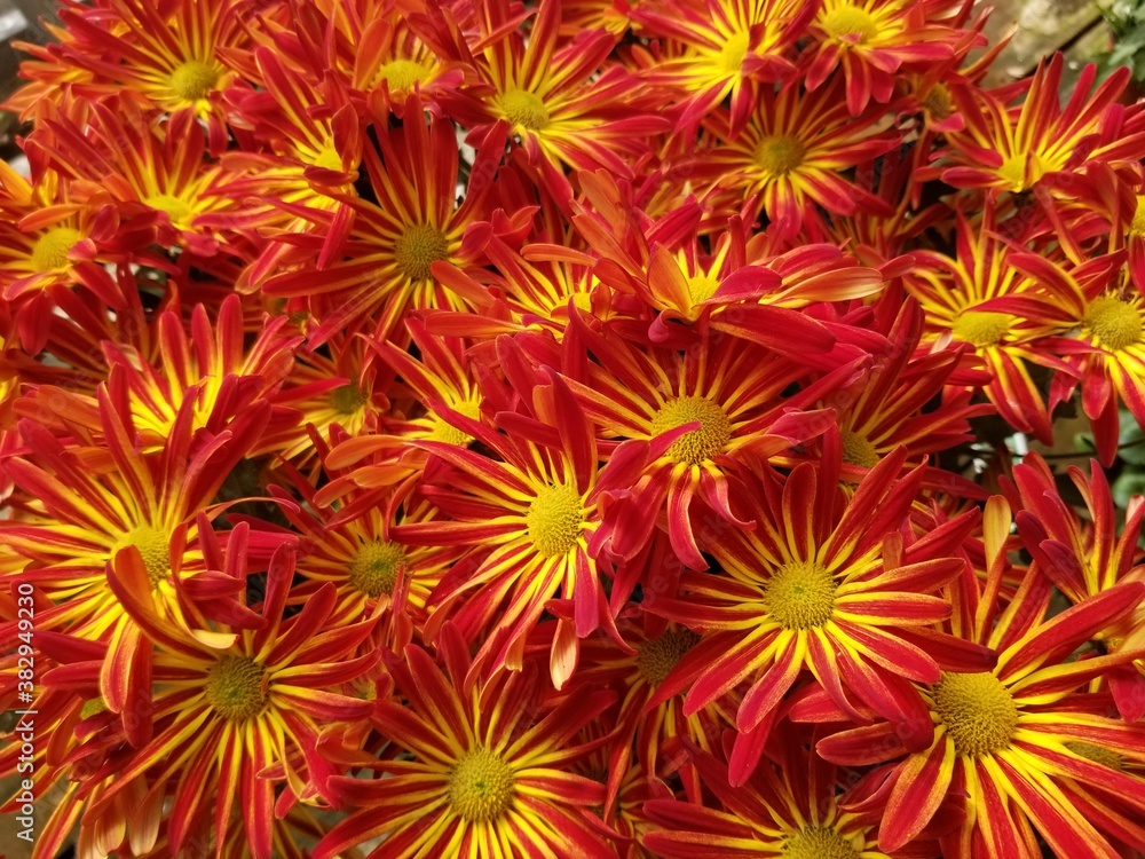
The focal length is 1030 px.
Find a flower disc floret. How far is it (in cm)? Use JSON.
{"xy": [976, 711], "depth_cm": 17.7}
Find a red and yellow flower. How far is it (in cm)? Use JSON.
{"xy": [820, 603], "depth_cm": 18.1}
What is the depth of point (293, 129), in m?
0.246
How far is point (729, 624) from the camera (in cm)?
18.0
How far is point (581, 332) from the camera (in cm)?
18.4
